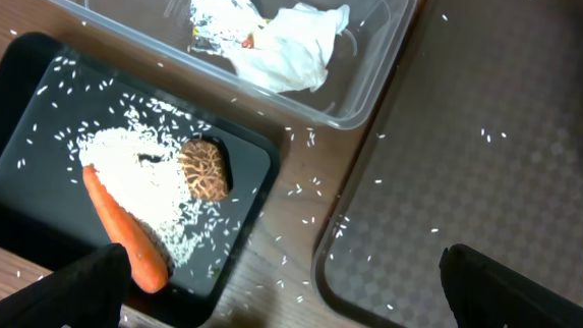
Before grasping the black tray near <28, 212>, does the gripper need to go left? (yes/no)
yes

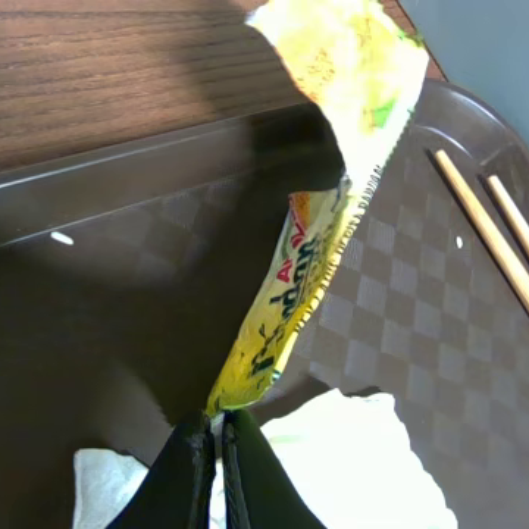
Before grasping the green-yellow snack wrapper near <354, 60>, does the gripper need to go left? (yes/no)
no

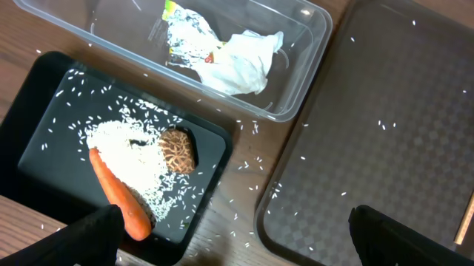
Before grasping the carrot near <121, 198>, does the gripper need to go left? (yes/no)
yes

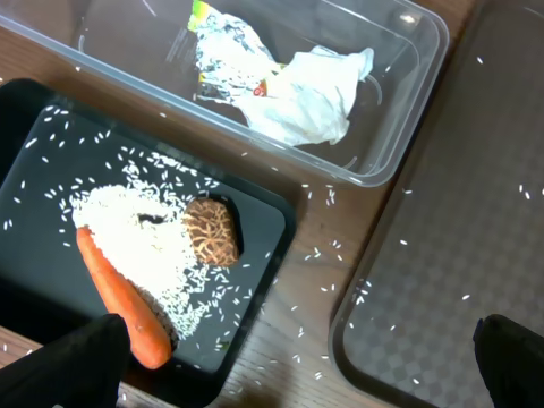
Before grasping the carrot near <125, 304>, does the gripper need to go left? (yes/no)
yes

